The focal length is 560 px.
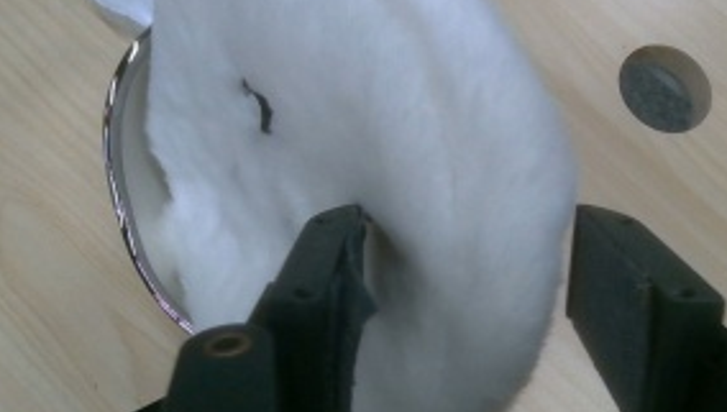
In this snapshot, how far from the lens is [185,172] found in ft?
0.56

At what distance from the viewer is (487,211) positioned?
9.0 centimetres

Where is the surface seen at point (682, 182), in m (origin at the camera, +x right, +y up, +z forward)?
(0.155, 0.011, 0.256)

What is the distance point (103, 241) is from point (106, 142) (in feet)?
0.28

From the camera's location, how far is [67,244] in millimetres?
247

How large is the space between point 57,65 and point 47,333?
12.1 centimetres

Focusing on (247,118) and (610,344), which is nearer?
(610,344)

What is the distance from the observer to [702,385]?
69 millimetres

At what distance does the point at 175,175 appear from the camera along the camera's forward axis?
174 mm

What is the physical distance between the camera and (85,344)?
0.24m

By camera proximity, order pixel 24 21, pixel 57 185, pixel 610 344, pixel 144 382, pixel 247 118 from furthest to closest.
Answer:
pixel 24 21 > pixel 57 185 > pixel 144 382 > pixel 247 118 > pixel 610 344

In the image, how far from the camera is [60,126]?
0.26 metres

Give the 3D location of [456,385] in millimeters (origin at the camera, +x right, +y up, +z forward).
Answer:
(18, -34, 103)

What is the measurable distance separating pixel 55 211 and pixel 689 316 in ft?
0.83

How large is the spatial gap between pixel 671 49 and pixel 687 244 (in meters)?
0.10

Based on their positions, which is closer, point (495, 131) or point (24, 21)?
point (495, 131)

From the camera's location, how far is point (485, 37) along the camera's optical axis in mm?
91
